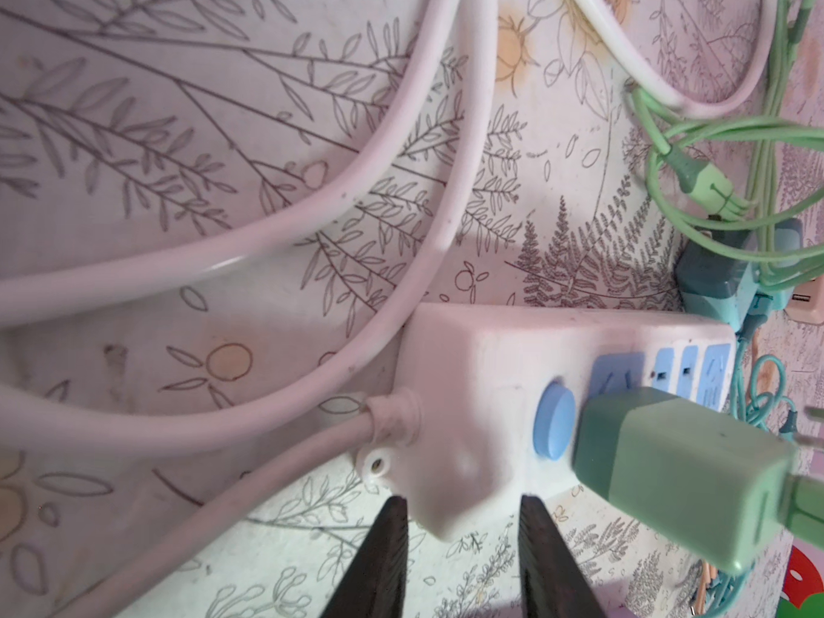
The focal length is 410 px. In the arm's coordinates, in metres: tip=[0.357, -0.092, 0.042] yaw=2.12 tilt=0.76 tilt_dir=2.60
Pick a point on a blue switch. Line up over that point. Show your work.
Blue switch: at (552, 421)
Going straight down, the gripper lands at: (468, 510)
Error right in the image ~ 0.025 m
Error up in the image ~ 0.014 m
Image right, in the arm's axes = (cos(yaw), sin(yaw)) = (cos(2.12), sin(2.12)) = (-0.522, 0.853)
Image up, in the arm's axes = (-sin(yaw), cos(yaw)) = (-0.853, -0.522)
Move = error right * image right + error up * image up = 0.025 * (-0.522, 0.853) + 0.014 * (-0.853, -0.522) = (-0.025, 0.014) m
Target = tip + move = (0.357, -0.092) + (-0.025, 0.014) = (0.332, -0.078) m
Distance to move = sqrt((-0.025)**2 + 0.014**2) = 0.029 m
Already lined up (within 0.02 m)? 0.029 >= 0.02, so no
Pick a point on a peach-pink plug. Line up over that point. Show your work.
Peach-pink plug: at (810, 300)
Going straight down, the gripper lands at: (468, 510)
Error right in the image ~ 0.378 m
Error up in the image ~ -0.003 m
Image right, in the arm's axes = (cos(yaw), sin(yaw)) = (cos(2.12), sin(2.12)) = (-0.522, 0.853)
Image up, in the arm's axes = (-sin(yaw), cos(yaw)) = (-0.853, -0.522)
Move = error right * image right + error up * image up = 0.378 * (-0.522, 0.853) + (-0.003) * (-0.853, -0.522) = (-0.195, 0.324) m
Target = tip + move = (0.357, -0.092) + (-0.195, 0.324) = (0.162, 0.232) m
Distance to move = sqrt((-0.195)**2 + 0.324**2) = 0.378 m
Already lined up (within 0.02 m)? 0.378 >= 0.02, so no
